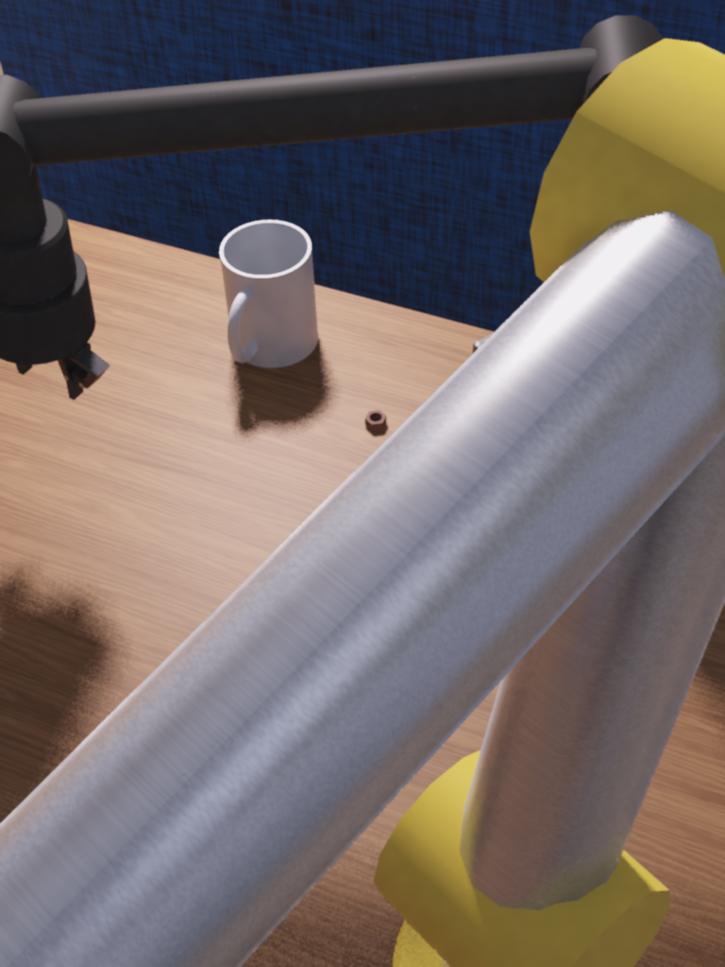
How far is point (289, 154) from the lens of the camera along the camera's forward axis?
169.0 cm

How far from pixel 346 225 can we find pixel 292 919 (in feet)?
3.292

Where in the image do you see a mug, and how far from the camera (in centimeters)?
(269, 302), 121.6 centimeters

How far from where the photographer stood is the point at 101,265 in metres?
1.376

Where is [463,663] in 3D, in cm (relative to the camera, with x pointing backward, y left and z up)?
(-44.8, -3.2, -5.6)

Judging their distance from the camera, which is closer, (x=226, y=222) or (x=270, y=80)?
(x=270, y=80)

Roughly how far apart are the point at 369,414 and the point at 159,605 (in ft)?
0.826

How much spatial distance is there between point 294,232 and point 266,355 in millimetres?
109

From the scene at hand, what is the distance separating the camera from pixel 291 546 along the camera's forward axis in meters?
0.464

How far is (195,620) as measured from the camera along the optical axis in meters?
1.084

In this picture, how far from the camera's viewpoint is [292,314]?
4.046 feet

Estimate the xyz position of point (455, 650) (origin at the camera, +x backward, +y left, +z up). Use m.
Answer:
(-0.446, -0.029, -0.052)

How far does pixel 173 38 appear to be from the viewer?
164.2cm

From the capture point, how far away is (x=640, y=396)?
1.541 feet

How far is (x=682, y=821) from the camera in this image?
956 mm

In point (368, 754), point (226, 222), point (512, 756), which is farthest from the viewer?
point (226, 222)

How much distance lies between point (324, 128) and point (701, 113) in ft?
1.415
